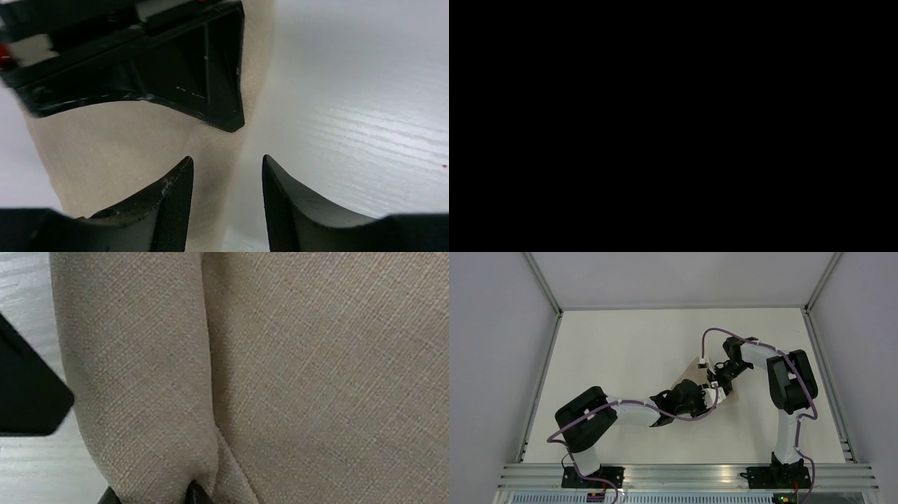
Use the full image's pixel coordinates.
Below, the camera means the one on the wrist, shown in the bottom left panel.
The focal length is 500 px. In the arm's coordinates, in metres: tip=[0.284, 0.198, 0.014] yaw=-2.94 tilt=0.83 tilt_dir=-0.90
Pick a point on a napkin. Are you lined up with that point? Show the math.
Napkin: pixel (358, 318)
Where the gripper would land, going straight down: (157, 503)
Gap right in the image ≈ 0.054 m
Gap up in the image ≈ 0.052 m
Image right, in the arm's axes = (cos(yaw), sin(yaw)) = (cos(-2.94), sin(-2.94)) = (-0.980, -0.200)
Image up, in the arm's axes = (-sin(yaw), cos(yaw)) = (0.200, -0.980)
Move = gap right × image right + gap up × image up = 0.054 × (-0.980, -0.200) + 0.052 × (0.200, -0.980) = (-0.043, -0.062) m
Target = tip + move = (0.284, 0.198) + (-0.043, -0.062) = (0.241, 0.136) m
Length of the move = √((-0.043)² + (-0.062)²) = 0.075 m
Lined up (within 0.02 m)? 0.075 ≥ 0.02, so no
